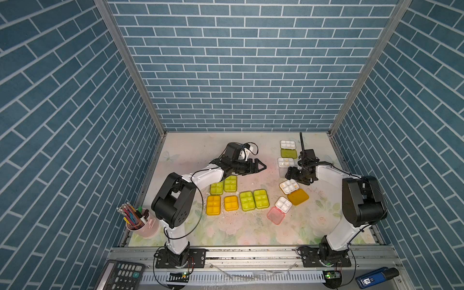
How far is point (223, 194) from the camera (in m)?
0.942
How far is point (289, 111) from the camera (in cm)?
113.6
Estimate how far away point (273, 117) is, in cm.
118.0
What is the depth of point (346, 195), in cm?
51.5
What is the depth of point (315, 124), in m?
1.235
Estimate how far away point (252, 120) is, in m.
1.197
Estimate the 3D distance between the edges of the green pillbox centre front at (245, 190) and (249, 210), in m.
0.103
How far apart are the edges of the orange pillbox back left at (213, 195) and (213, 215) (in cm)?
9.5
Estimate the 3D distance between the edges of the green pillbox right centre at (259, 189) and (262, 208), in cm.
9.8
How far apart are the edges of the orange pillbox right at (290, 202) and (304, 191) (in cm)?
9.5
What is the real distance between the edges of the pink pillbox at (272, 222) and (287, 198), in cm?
14.0
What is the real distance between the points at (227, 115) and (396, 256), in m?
1.100
